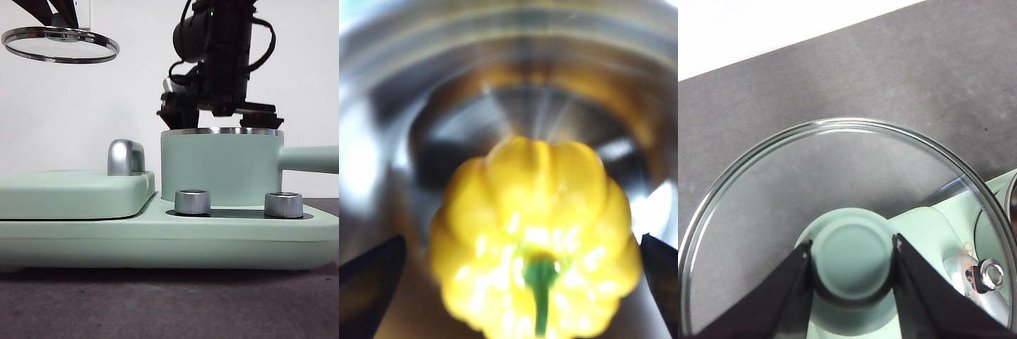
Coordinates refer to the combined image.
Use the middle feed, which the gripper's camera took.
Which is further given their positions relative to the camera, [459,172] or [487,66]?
[487,66]

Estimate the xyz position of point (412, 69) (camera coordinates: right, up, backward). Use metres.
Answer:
(-0.038, 0.040, -0.128)

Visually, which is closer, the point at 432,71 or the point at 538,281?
the point at 538,281

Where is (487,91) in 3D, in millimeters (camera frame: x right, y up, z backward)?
(-9, 34, -142)

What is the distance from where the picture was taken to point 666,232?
6.25 inches

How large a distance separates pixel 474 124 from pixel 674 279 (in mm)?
100

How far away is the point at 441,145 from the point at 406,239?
0.048 m

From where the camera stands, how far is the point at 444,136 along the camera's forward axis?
148 mm

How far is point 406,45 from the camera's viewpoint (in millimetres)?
123

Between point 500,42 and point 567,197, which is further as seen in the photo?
point 500,42

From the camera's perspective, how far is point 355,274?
0.094m

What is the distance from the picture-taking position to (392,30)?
0.119 metres

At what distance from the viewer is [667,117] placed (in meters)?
0.145

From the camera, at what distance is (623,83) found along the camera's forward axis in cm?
14.0

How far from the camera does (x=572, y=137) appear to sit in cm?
15.1

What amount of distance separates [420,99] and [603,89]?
0.081 metres

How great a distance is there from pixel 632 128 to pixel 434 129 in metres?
0.093
